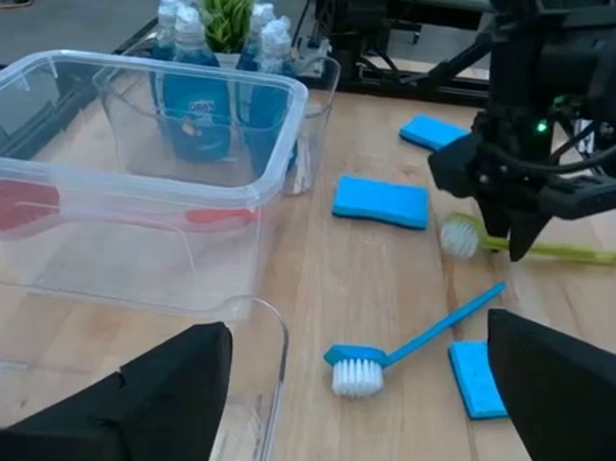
Relative to the bottle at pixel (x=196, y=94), the red brush at pixel (x=19, y=209) is on the left in the image.
To line up with the yellow-green brush at pixel (x=466, y=238), the gripper should sidestep right.
Left/right direction to push the red brush at pixel (x=19, y=209) to the blue sponge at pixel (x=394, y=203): right.
The answer for where the bottle is vertically in the image relative to the yellow-green brush at pixel (x=466, y=238) is up.
Along the image's vertical axis, the red brush at pixel (x=19, y=209) is displaced from the bottle in this direction: down.
The blue sponge is the target; the vertical direction the bottle needs to travel in the image is down.
Relative to the blue sponge, the red brush at pixel (x=19, y=209) in camera depth is closer.
